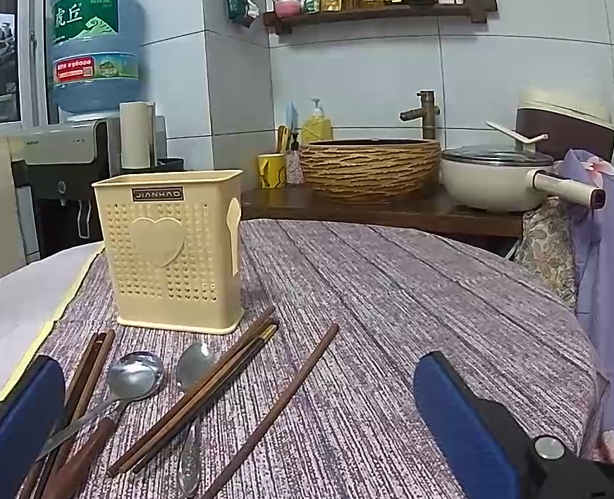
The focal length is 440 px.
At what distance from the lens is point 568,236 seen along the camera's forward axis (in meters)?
0.80

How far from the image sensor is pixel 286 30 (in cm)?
135.5

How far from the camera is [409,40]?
4.071ft

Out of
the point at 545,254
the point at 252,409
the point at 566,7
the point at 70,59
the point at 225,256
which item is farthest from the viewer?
the point at 566,7

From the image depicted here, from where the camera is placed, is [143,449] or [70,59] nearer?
[143,449]

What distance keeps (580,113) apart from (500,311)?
0.82 metres

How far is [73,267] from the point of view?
600 mm

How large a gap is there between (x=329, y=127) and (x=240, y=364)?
115.0cm

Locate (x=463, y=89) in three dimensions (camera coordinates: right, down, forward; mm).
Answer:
(504, -487, 1230)

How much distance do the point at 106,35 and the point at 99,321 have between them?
0.87 meters

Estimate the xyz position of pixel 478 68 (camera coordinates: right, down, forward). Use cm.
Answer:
(55.2, -54.8, 119.3)

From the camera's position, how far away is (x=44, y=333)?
15.55 inches

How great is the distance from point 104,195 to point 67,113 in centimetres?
86.1

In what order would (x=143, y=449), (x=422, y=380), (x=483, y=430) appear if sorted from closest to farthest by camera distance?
(x=483, y=430) → (x=422, y=380) → (x=143, y=449)

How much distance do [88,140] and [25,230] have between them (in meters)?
0.40

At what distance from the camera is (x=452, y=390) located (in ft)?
0.31

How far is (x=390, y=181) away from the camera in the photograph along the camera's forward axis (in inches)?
39.24

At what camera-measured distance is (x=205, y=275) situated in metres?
0.40

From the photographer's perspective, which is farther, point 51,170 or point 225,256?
point 51,170

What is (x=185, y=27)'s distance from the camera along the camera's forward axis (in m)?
1.06

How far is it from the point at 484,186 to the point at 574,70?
2.155 feet

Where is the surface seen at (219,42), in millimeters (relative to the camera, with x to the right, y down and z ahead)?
(-235, -593, 1123)

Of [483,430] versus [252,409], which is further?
[252,409]
